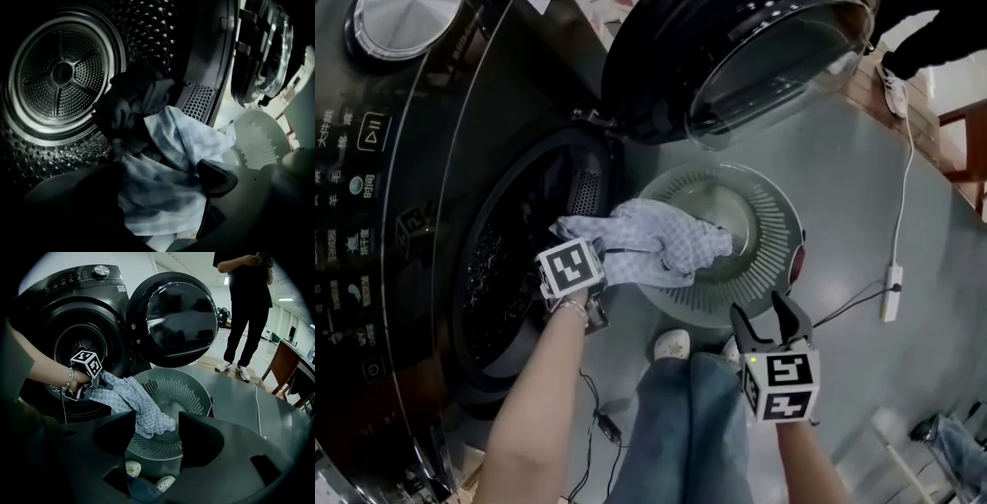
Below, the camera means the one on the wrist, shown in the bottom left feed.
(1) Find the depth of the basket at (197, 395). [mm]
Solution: 266 millimetres
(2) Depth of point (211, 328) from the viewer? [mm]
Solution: 263 millimetres
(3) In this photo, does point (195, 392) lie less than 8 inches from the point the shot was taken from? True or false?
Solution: False
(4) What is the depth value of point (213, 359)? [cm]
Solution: 96.6 centimetres
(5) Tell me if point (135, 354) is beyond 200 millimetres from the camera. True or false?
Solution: True
